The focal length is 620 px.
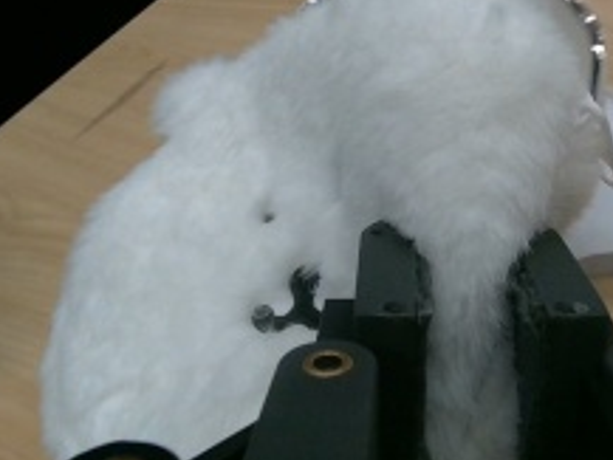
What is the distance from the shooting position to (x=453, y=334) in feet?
0.28

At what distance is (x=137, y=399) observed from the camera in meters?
0.12

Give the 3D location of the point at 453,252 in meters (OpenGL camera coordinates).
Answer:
(0.021, -0.003, -0.087)

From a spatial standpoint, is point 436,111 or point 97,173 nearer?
point 436,111

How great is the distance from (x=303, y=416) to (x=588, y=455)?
0.129 feet

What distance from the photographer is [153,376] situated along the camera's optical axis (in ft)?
0.39

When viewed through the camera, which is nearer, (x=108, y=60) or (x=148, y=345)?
(x=148, y=345)

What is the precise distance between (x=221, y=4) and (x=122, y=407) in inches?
17.81

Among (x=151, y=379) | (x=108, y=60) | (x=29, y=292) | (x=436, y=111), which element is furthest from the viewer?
(x=108, y=60)

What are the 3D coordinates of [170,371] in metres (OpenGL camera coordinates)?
(-0.025, -0.026, -0.119)

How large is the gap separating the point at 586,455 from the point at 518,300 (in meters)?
0.02

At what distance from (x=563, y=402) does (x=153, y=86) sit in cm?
42.6

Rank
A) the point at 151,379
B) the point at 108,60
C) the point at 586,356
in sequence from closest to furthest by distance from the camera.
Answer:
the point at 586,356, the point at 151,379, the point at 108,60

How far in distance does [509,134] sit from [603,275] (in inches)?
7.68

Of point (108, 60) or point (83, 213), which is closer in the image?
point (83, 213)

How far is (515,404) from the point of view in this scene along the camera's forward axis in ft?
0.27

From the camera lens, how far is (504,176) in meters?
0.09

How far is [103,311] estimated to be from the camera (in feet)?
0.44

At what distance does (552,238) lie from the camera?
91 mm

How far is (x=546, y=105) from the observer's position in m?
0.09

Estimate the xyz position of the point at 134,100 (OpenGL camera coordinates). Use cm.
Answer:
(-11.7, 9.1, -45.2)

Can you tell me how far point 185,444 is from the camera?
10.8 cm

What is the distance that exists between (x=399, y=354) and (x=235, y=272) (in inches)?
2.37
